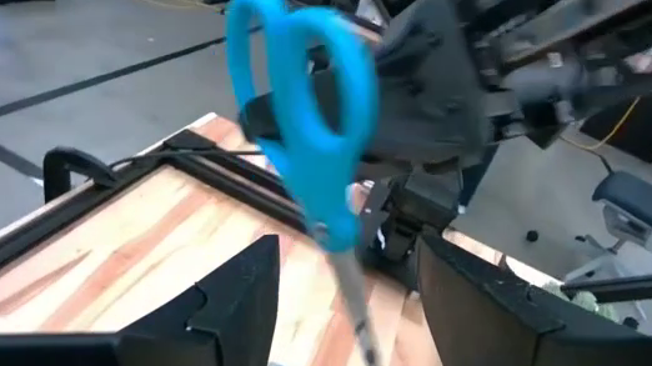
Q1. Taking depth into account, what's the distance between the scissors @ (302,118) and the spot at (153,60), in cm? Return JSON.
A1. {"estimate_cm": 318.7}

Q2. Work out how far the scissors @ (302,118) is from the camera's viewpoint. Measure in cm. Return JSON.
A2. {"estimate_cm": 11.0}

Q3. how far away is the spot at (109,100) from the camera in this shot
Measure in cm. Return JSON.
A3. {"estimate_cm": 230.0}

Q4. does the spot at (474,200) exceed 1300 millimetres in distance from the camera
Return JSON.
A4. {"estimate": true}

